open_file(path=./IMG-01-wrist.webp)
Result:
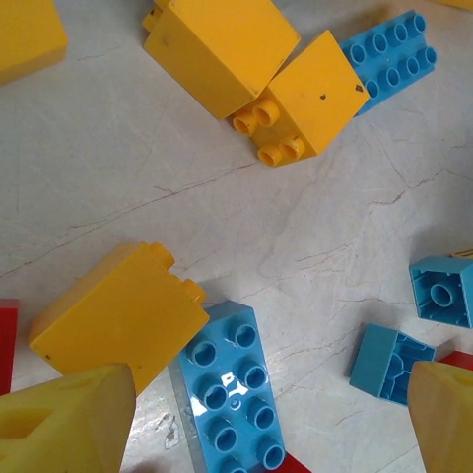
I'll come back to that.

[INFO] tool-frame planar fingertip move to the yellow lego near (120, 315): 4.2 centimeters left / 0.6 centimeters up.
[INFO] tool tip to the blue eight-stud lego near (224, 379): 4.9 centimeters.
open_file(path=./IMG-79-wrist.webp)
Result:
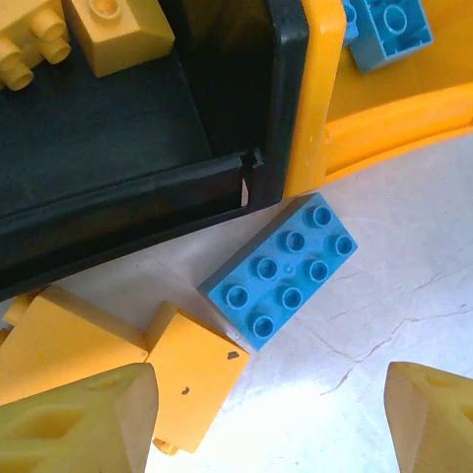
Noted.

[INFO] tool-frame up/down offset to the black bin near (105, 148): 3.8 centimeters up.
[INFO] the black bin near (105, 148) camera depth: 14.9 centimeters.
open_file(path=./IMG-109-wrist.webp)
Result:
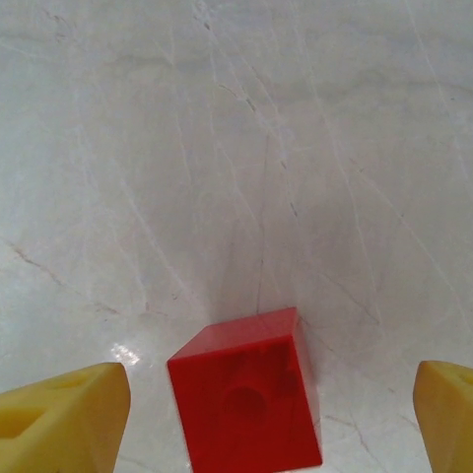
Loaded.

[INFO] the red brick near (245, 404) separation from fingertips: 0.7 centimeters.
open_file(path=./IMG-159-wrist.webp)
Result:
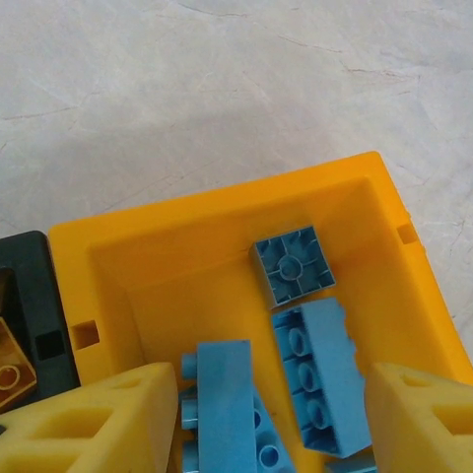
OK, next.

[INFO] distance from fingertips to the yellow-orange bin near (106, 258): 7.2 centimeters.
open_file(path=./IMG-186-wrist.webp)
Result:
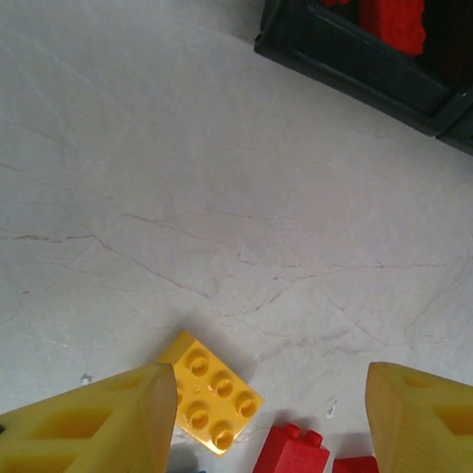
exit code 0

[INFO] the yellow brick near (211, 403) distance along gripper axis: 5.2 centimeters.
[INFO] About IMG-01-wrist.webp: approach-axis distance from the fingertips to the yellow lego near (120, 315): 1.9 centimeters.
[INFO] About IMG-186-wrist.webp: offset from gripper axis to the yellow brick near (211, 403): 2.5 centimeters left / 6.7 centimeters down.
